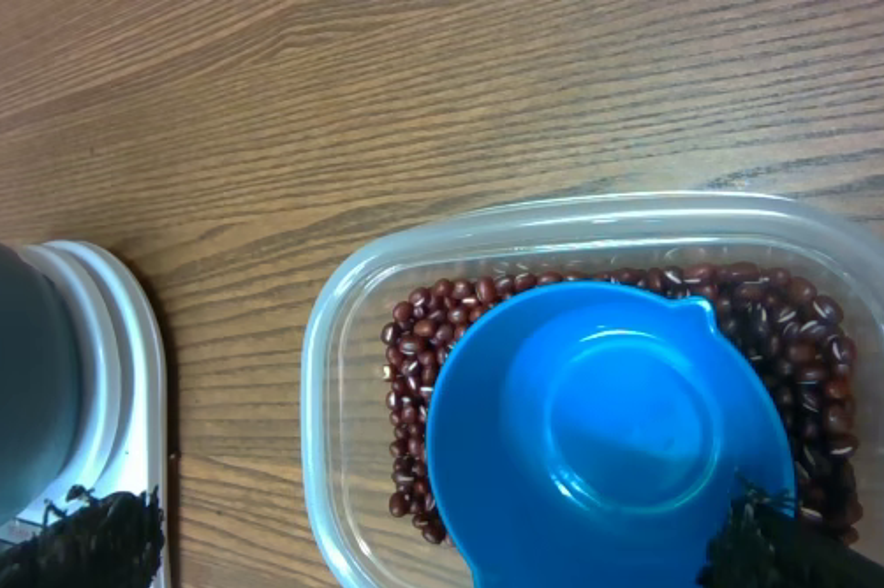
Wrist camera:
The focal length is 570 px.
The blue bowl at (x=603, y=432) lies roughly 91 millimeters from the fingertips.
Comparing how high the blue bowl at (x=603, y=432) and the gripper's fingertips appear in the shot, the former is higher.
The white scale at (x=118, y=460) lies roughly 260 millimeters from the fingertips.
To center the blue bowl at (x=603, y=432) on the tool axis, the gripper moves 47 millimeters right and 32 millimeters down.
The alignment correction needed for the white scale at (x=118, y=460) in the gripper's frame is 168 millimeters left and 117 millimeters down.
